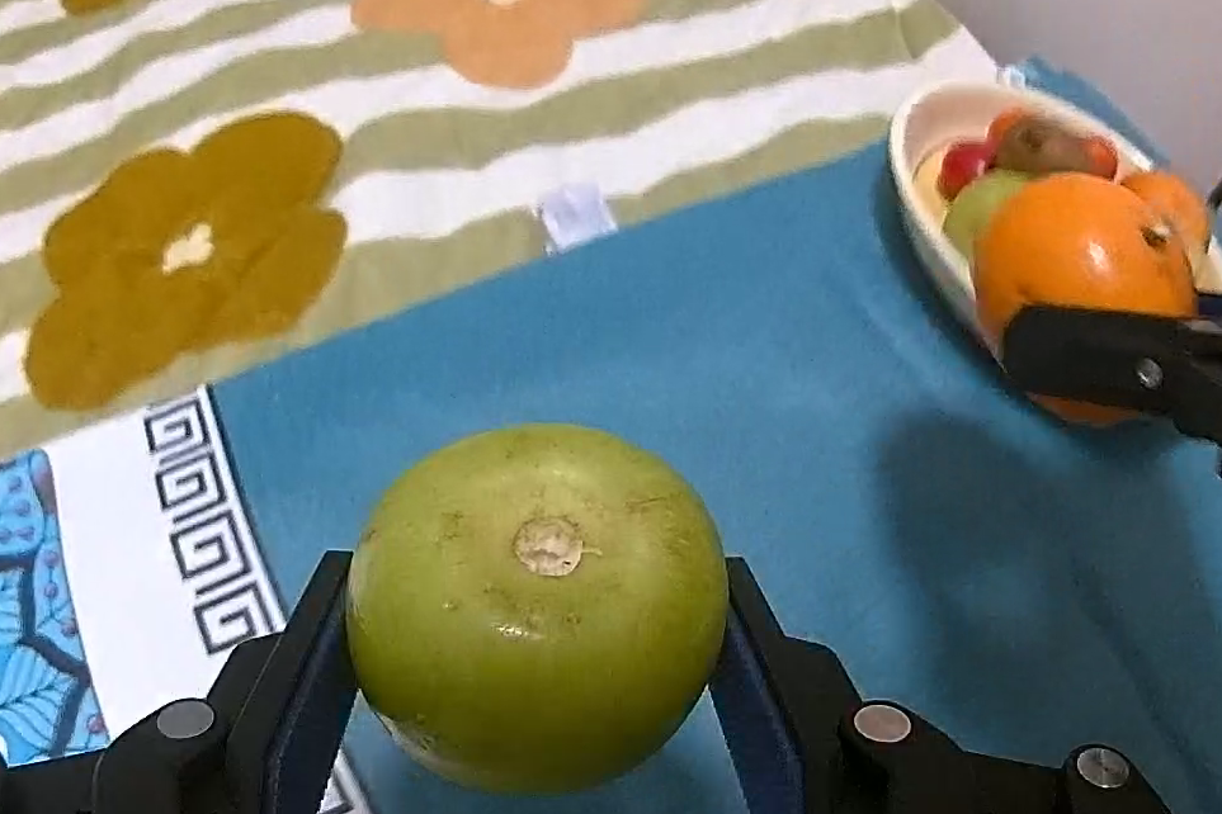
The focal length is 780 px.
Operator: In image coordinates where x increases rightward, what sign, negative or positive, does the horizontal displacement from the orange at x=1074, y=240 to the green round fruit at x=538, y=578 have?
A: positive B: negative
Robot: B
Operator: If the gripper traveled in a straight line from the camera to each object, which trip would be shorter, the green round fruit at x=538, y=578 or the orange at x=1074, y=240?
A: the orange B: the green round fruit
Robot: B
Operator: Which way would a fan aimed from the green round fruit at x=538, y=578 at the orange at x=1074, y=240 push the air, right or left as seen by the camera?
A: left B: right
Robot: B
